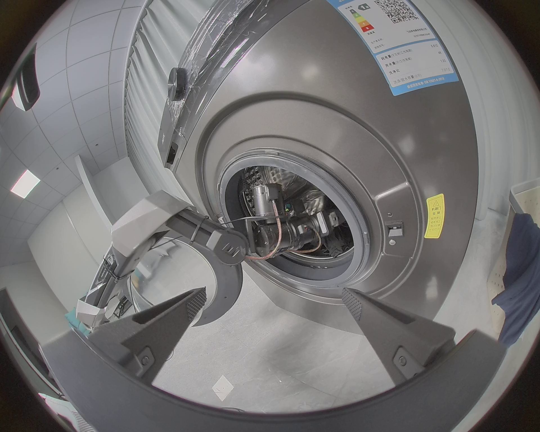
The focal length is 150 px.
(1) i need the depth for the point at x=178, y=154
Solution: 309 mm
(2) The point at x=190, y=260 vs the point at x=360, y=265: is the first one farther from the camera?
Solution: yes
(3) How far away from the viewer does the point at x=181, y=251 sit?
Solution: 370 mm
